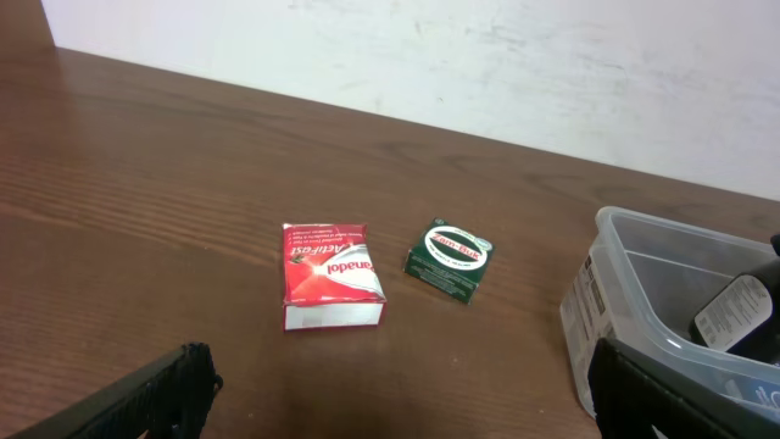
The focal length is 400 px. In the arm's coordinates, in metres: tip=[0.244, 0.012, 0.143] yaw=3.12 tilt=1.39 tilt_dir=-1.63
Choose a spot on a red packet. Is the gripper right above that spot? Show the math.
Red packet: at (334, 296)
Going straight down, the gripper lands: below the picture
Offset right in the picture ≈ -0.014 m
Offset up in the picture ≈ 0.127 m
Picture right, in the arm's axes = (cos(yaw), sin(yaw)) = (cos(3.12), sin(3.12)) = (-1.000, 0.022)
Picture up, in the arm's axes = (-sin(yaw), cos(yaw)) = (-0.022, -1.000)
Move = offset right × picture right + offset up × picture up = -0.014 × (-1.000, 0.022) + 0.127 × (-0.022, -1.000) = (0.011, -0.127) m
Target = tip + move = (0.244, 0.012) + (0.011, -0.127) = (0.255, -0.115) m
Distance to move = √(0.011² + (-0.127)²) = 0.127 m
Lined up (within 0.02 m)? 0.127 ≥ 0.02, so no
